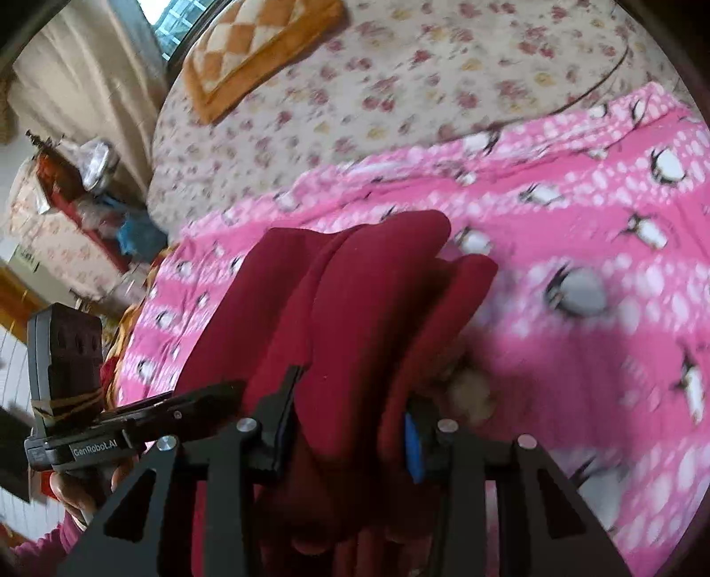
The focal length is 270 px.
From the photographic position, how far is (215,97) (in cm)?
39.7

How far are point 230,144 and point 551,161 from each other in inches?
23.28

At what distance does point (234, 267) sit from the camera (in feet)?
1.895

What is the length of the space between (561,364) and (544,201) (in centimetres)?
17.9

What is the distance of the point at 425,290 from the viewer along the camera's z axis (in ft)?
0.324

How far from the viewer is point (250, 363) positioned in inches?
6.27

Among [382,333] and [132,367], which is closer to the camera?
[382,333]

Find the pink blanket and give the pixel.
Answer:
[577, 266]

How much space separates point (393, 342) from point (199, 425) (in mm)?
132

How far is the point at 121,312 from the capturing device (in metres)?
1.286

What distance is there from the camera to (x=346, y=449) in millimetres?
80

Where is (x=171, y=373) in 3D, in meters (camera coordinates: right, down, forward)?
(-0.344, 0.140, 0.456)

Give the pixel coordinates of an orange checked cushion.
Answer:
(258, 45)

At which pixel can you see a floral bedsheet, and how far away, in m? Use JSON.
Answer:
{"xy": [400, 89], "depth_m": 0.291}

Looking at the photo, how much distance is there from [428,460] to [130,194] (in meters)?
1.597

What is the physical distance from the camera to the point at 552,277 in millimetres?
159

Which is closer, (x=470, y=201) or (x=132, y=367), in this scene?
(x=470, y=201)

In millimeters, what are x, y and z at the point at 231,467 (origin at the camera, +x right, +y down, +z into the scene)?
(-31, 45, 61)

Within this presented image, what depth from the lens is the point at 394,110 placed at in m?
0.306

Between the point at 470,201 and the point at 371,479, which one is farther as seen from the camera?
the point at 470,201
